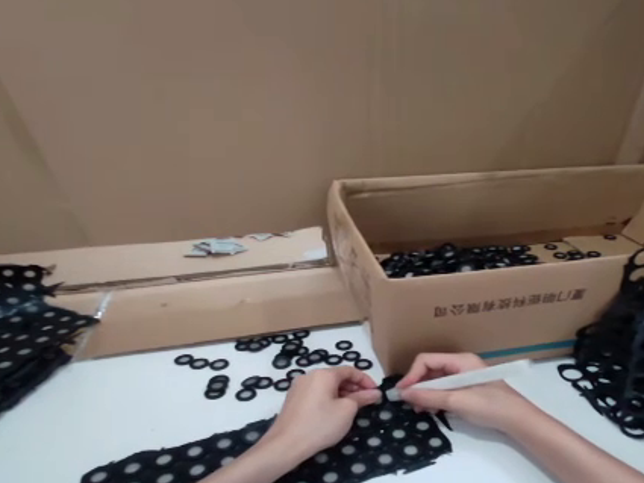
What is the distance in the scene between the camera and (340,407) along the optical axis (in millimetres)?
348

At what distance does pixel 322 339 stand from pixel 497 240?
327mm

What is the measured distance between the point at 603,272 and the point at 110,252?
27.81 inches

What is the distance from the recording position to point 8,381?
473mm

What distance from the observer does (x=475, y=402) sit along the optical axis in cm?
32.9

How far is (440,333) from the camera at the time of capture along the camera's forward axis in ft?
1.292

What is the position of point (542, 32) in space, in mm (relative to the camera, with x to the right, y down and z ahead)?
(264, -327, 583)

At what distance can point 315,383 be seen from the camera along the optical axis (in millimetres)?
359

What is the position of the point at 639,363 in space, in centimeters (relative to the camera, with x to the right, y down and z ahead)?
(27.6, 13.9, 35.7)

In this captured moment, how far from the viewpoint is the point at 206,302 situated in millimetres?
626

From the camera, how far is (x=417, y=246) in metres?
0.668

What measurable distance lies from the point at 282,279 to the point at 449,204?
262 millimetres

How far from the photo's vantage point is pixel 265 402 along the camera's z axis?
1.425 feet

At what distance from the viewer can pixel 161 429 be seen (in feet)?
1.346

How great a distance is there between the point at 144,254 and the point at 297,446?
56.6 cm

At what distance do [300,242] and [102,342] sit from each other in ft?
1.163

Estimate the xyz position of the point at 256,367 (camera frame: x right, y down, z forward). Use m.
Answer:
(-0.067, 0.172, 0.488)

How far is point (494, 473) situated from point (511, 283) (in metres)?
0.201
